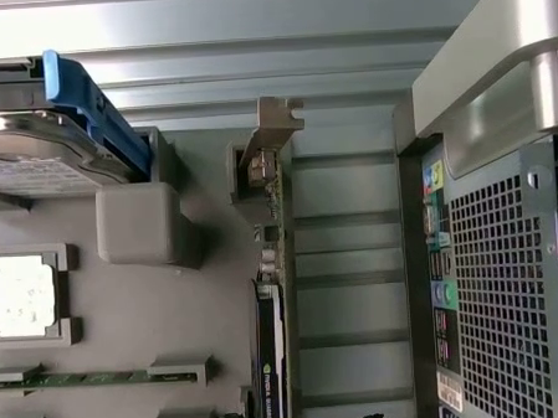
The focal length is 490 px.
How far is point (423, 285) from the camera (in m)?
0.307
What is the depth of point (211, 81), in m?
0.324
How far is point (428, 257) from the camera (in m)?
0.306
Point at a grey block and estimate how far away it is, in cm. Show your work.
Position in the image: (143, 227)
Opposite edges: (149, 182), (149, 264)
Apparent size = 264 - 182 = 82 px
Physical size ≈ 3.0 cm
Depth = focal length · physical size / apparent size = 490 · 3.0 / 82 = 17.9 cm
